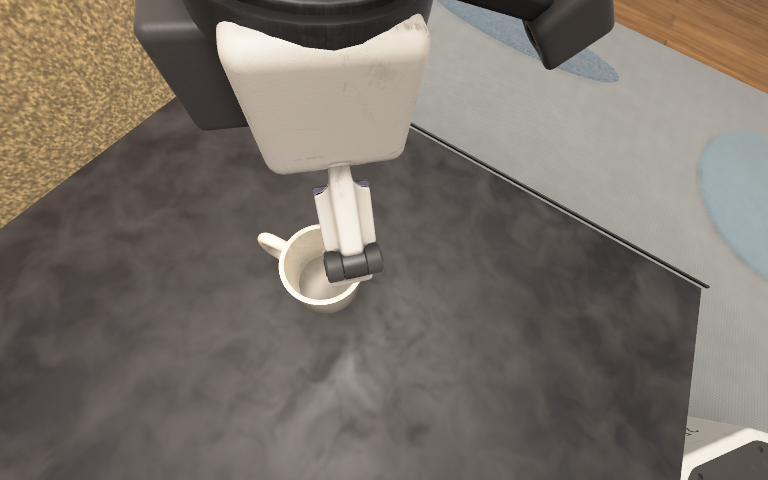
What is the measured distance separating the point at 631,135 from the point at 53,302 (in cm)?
154.2

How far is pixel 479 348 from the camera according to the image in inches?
12.07

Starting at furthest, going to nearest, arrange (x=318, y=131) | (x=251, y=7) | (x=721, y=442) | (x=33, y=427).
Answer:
(x=721, y=442), (x=33, y=427), (x=318, y=131), (x=251, y=7)

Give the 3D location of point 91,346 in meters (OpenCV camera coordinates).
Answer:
(-0.272, 0.099, 0.266)

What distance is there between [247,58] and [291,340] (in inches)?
10.75

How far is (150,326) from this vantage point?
0.910 ft

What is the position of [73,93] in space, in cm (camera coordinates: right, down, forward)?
(-61.1, -28.8, 56.1)

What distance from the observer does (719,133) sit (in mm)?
1130

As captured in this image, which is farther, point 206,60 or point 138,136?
point 138,136

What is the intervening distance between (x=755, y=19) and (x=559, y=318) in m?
2.543

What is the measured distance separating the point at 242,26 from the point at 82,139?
0.845 meters

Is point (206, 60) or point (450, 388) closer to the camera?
point (206, 60)

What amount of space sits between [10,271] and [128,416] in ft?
0.630

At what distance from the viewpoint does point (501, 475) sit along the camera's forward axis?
0.266 metres

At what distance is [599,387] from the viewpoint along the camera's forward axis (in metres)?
0.306

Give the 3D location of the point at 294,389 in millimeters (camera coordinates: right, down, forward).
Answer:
(-85, 143, 272)

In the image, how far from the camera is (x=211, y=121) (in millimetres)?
98

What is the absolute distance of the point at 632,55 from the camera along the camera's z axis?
1.255 meters

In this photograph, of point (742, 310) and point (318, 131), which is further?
point (742, 310)

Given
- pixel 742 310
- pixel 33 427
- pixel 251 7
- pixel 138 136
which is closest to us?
pixel 251 7

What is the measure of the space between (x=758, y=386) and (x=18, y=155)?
5.898 feet

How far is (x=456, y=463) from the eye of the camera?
0.266 metres

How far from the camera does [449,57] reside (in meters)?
1.107
